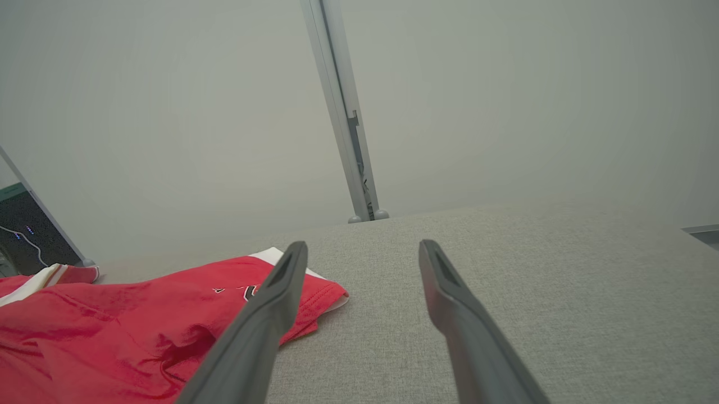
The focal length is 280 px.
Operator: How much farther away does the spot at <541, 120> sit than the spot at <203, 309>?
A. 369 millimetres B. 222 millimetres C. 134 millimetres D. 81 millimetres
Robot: A
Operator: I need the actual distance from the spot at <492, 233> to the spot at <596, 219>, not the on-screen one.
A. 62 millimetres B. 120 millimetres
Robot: B
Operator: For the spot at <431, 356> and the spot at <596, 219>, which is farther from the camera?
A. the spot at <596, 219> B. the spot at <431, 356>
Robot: A
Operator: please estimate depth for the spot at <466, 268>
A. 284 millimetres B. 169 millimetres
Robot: A
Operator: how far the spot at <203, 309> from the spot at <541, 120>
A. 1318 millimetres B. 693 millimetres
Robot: B
